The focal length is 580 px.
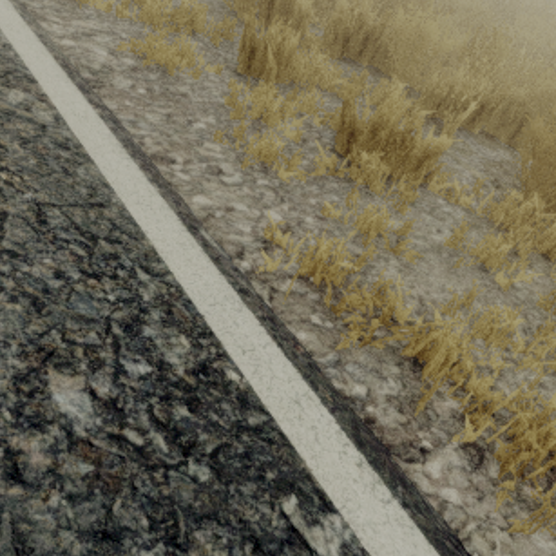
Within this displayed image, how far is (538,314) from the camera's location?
98.8 inches

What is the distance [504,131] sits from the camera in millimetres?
4862

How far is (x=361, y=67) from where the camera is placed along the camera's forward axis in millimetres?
4920

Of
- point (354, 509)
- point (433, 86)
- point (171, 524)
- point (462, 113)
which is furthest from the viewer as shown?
point (433, 86)

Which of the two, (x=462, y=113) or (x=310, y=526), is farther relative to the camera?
(x=462, y=113)

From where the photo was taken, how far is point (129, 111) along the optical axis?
2625 millimetres

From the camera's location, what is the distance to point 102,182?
6.11ft

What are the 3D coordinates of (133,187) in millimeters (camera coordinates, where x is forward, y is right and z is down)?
(1912, -486, -305)

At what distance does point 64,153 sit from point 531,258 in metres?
2.26

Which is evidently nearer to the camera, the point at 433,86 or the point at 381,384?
the point at 381,384

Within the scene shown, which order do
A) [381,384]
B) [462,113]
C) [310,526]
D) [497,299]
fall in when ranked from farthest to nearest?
[462,113] > [497,299] > [381,384] > [310,526]

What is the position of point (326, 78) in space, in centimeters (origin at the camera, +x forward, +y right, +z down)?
(403, 33, -139)

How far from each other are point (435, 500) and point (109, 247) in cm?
108

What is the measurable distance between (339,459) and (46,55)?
220 centimetres

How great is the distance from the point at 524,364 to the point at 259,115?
1.89 m

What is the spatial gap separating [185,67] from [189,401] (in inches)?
107

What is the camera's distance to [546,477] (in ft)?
5.63

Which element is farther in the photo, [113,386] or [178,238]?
[178,238]

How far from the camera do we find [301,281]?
2.05 meters

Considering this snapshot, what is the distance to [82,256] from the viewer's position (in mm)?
1522

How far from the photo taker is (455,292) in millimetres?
2417

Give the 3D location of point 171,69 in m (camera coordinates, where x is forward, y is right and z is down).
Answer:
(3.21, -0.60, -1.17)

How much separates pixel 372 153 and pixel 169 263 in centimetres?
184
